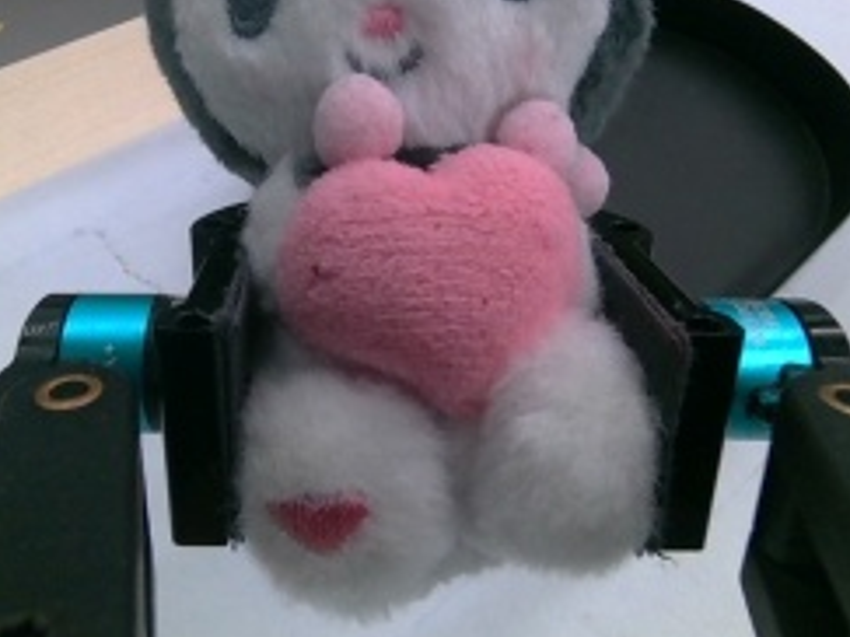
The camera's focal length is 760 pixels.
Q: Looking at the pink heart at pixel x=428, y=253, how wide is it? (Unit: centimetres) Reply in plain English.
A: It's about 2.3 cm across.
